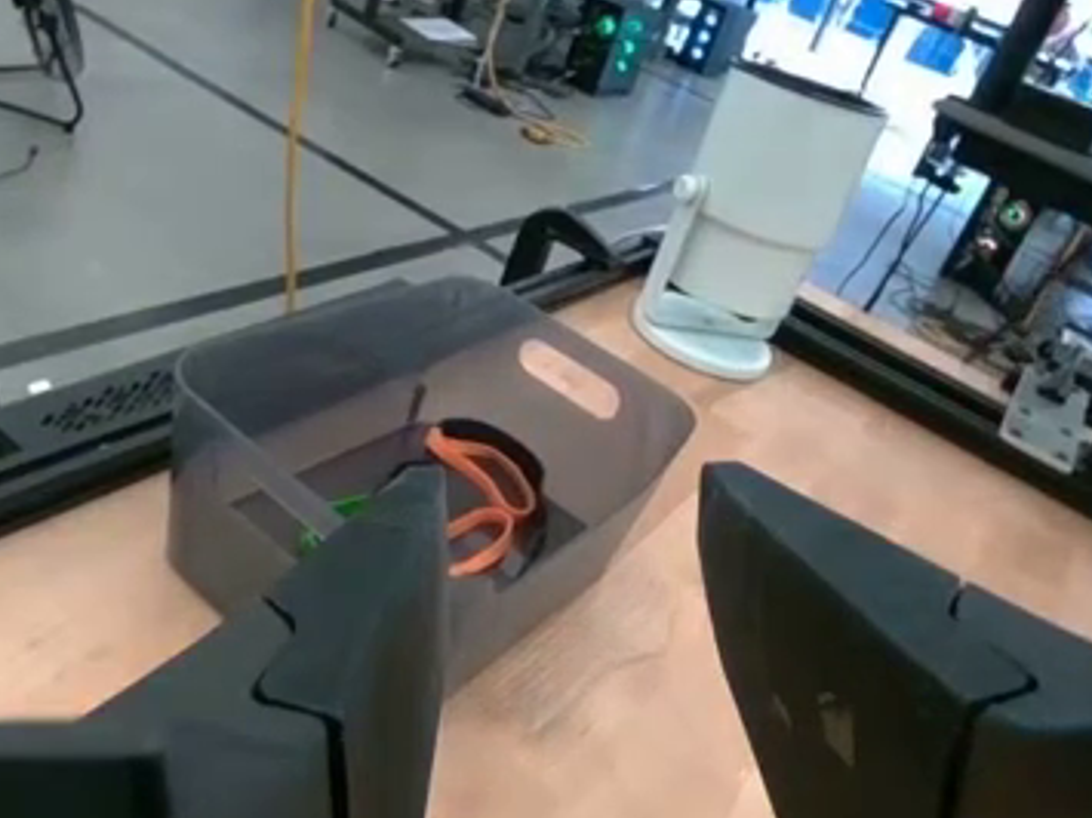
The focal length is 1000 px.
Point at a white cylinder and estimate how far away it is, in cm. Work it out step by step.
Position in the image: (792, 130)
Edge pixels: (696, 165), (839, 223)
Size in the image = sqrt((839 - 696)^2 + (223 - 165)^2) = 154 px
Physical size: about 9.7 cm
Distance = focal length * physical size / size in the image = 1000 * 9.7 / 154 = 63.0 cm
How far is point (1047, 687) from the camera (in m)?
0.059
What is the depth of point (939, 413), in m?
0.699
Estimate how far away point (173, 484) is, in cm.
35.5
